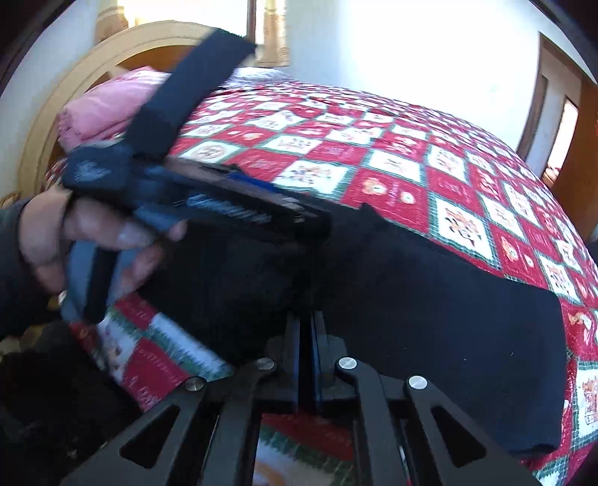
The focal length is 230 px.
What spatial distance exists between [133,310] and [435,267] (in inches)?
9.74

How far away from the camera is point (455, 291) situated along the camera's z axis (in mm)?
147

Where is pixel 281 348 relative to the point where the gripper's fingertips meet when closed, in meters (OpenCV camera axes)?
(-0.009, 0.002, -0.038)

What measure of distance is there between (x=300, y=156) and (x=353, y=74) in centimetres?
218.3

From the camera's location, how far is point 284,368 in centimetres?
8.0

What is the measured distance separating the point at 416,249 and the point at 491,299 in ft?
0.273

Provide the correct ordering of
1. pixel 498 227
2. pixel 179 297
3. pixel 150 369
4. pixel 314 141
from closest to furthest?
1. pixel 150 369
2. pixel 179 297
3. pixel 498 227
4. pixel 314 141

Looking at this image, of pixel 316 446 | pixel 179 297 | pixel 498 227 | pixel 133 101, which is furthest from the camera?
pixel 133 101

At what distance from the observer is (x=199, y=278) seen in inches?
6.25

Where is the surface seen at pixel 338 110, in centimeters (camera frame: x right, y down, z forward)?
(10.2, -40.4, 53.8)

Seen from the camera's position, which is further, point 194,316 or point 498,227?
point 498,227

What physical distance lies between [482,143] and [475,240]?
28.38 inches

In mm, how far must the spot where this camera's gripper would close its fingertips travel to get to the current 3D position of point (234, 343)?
49

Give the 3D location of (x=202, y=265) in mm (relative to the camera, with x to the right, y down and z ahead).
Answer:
(-76, 7, 163)

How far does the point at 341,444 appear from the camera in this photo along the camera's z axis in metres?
0.096

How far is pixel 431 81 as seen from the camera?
1.376 metres

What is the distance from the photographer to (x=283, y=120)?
0.433 metres

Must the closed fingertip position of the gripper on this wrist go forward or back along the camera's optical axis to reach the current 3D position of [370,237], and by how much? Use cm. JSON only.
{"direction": "forward", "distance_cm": 4.8}

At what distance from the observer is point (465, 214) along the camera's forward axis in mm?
221

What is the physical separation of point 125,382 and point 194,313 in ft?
0.271

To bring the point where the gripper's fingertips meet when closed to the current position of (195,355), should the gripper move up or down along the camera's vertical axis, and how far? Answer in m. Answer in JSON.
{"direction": "down", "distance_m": 0.029}

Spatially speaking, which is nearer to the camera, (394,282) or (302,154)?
(394,282)

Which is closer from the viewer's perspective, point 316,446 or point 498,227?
point 316,446

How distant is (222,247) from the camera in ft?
0.557

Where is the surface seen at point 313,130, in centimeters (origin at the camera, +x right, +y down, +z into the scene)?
(2.3, -24.5, 39.7)

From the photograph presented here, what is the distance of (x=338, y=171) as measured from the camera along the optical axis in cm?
26.3

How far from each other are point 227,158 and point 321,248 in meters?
0.207
